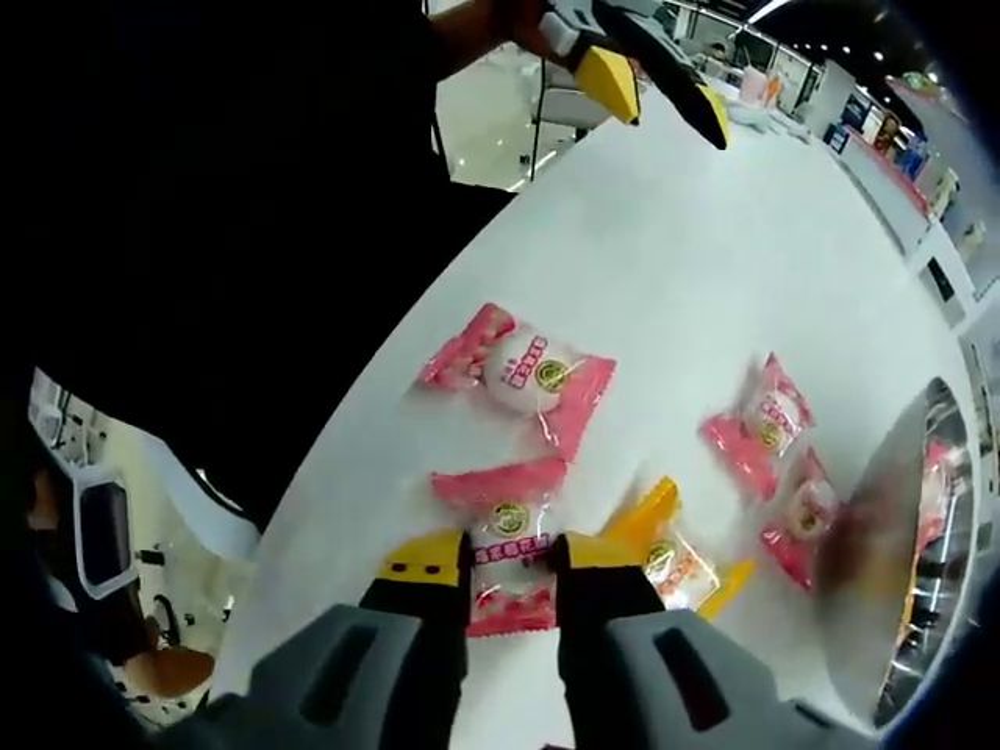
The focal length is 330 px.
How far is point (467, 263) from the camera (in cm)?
18.6
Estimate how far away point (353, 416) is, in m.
0.14
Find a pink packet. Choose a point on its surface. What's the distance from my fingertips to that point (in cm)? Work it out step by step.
Where the fingertips would meet: pixel (541, 511), depth ≈ 12.8 cm
Pink packet: pixel (533, 374), depth ≈ 13.2 cm
Ahead = object depth - fingertip depth = 13.2 - 12.8 = 0.4 cm
Right of the fingertips ≈ -0.4 cm
Down from the fingertips ≈ -5.6 cm
Total distance = √(ahead² + right² + down²) = √(0.4² + (-0.4)² + (-5.6)²) = 5.6 cm
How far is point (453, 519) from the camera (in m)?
0.13
